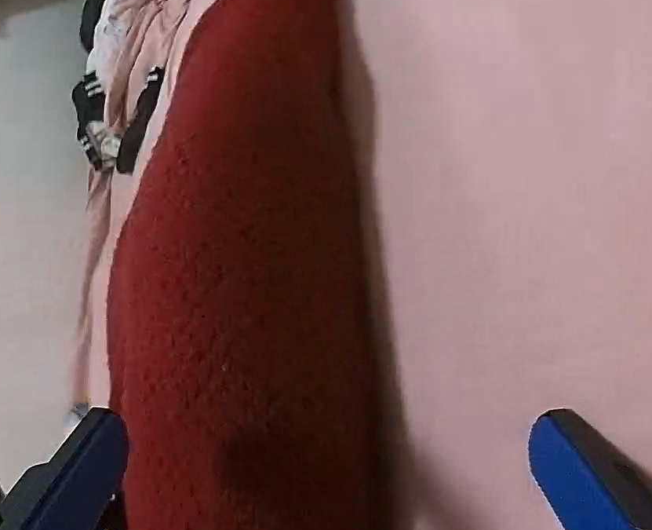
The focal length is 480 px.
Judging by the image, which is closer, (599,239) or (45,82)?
(599,239)

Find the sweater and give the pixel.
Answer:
(249, 261)

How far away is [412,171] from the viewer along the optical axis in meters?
0.15

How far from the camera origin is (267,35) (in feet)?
0.61

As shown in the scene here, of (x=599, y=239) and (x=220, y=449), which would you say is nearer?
(x=599, y=239)

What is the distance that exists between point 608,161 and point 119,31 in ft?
3.21

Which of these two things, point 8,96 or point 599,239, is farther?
point 8,96

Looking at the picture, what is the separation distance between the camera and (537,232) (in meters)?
0.10

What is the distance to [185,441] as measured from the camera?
0.12 meters

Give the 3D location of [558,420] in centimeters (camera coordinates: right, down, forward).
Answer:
(4.5, 3.0, 8.2)

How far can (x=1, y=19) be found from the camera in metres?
1.11

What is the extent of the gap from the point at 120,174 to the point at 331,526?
1.01 metres

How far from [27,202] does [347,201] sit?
1.11 metres

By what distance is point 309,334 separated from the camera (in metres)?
0.14

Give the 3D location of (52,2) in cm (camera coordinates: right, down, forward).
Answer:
(-90.0, -87.2, 123.2)

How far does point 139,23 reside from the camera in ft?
2.70

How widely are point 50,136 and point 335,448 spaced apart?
126.0cm

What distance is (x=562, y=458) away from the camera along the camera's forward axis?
0.08m
